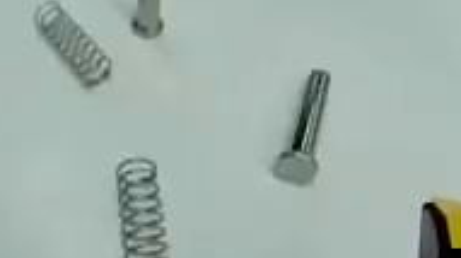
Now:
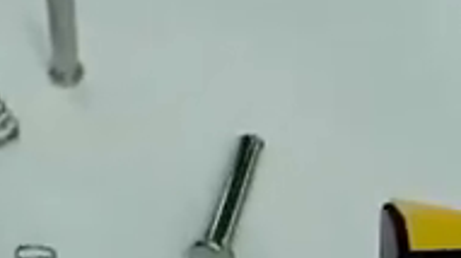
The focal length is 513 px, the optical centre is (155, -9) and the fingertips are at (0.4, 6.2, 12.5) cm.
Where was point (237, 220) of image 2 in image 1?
[316, 136]
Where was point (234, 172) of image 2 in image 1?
[310, 97]
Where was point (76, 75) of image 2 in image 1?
[157, 29]
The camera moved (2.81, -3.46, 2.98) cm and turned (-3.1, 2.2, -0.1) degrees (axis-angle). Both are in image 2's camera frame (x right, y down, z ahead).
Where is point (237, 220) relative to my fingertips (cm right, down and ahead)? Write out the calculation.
Match in image 1: (316, 136)
Lens distortion: large, but it has little effect on this depth
Without the rotation = (316, 136) rotated by (3.1, -2.2, 0.1) degrees = (292, 105)
Parallax in y = 105 - 220 = -115 px
Pixels from centre = 105 - (-9) = 114 px
Depth = (focal length * move down - pixels from centre * move ahead) / parallax = (513 * (-3.46) - 114 * 2.98) / (-115) = (-1774.98 - 339.72) / (-115) = -2114.7 / (-115) = 18.4 cm
Right of the camera ~ 3.2 cm
Down from the camera ~ 8.9 cm
Offset = (right, down, depth) - fingertips = (3.2, 8.9, 18.4) - (0.4, 6.2, 12.5) = (2.8, 2.7, 5.9) cm
If I closed now, would that point be between the fingertips? no
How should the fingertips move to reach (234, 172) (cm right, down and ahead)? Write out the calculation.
Match in image 1: (310, 97)
Lens distortion: large, but it has little effect on this depth
Without the rotation = (310, 97) rotated by (3.1, -2.2, 0.1) degrees = (287, 68)
Parallax in y = 68 - 172 = -104 px
Pixels from centre = 68 - (-9) = 77 px
Depth = (focal length * move down - pixels from centre * move ahead) / parallax = (513 * (-3.46) - 77 * 2.98) / (-104) = (-1774.98 - 229.46) / (-104) = -2004.44 / (-104) = 19.3 cm
Right of the camera ~ 3.1 cm
Down from the camera ~ 7.2 cm
Offset = (right, down, depth) - fingertips = (3.1, 7.2, 19.3) - (0.4, 6.2, 12.5) = (2.7, 1.0, 6.8) cm
If I closed now, would that point be between the fingertips? no
